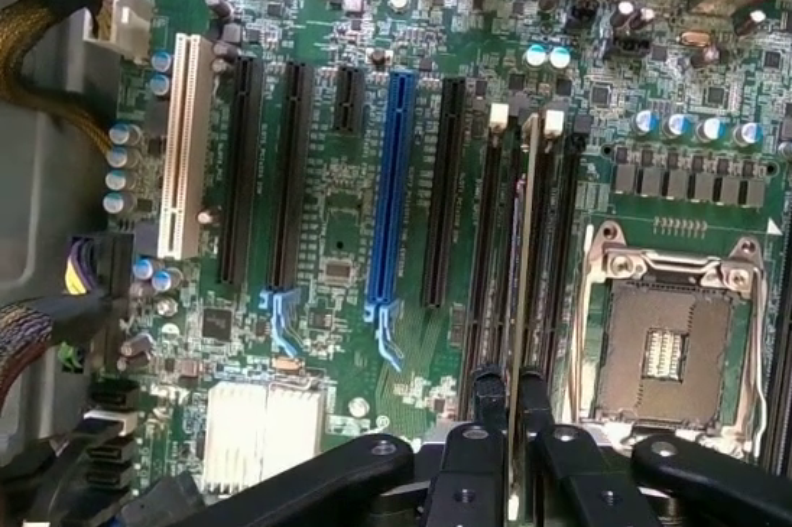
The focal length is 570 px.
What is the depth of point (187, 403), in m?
0.234
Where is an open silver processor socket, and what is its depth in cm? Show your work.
Pixel: (668, 338)
Opposite edges: (572, 328), (762, 350)
Span in pixels = √((762 − 572)² + (350 − 328)²) = 191 px
Real span ≈ 7.7 cm
Depth = focal length × real span / span in pixels = 570 × 7.7 / 191 = 23.0 cm
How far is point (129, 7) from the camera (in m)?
0.209
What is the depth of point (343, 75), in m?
0.217
